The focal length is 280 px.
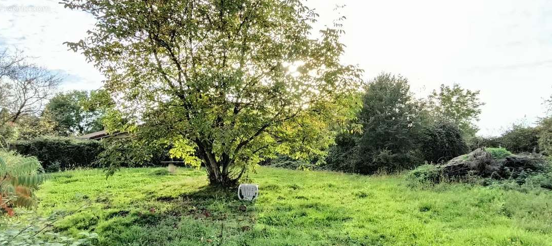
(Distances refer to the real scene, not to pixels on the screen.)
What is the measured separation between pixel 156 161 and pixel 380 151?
13154mm

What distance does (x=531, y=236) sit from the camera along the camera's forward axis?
14.6 ft

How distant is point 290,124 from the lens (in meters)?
7.95

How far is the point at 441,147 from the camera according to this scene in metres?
16.5

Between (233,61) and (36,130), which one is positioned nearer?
(233,61)

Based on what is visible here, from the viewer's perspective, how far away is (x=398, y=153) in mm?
15514

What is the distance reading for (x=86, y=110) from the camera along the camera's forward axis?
24.4 feet

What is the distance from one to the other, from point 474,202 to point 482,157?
4.20m

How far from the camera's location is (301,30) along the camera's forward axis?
24.9ft

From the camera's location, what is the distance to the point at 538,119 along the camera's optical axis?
1796 cm

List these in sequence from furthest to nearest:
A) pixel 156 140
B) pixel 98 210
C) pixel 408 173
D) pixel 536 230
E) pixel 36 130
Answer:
pixel 36 130 > pixel 408 173 > pixel 156 140 > pixel 98 210 > pixel 536 230

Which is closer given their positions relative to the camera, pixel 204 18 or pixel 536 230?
pixel 536 230

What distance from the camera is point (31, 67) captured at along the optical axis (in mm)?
18181

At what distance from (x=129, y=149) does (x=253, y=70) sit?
379 cm

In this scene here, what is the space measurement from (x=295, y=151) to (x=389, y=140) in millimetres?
9241

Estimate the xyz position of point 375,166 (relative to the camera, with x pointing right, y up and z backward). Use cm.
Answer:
(547, -240, -1572)

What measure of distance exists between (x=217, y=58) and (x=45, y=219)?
19.1ft

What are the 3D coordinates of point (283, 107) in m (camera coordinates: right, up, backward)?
(0.17, 0.38, -7.12)

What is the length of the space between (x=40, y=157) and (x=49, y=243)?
15.7 metres

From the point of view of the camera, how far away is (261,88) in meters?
6.97

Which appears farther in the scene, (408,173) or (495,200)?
(408,173)

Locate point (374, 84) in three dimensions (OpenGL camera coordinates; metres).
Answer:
(5.72, 2.21, -16.57)

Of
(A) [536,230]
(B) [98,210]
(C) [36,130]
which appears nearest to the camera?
(A) [536,230]
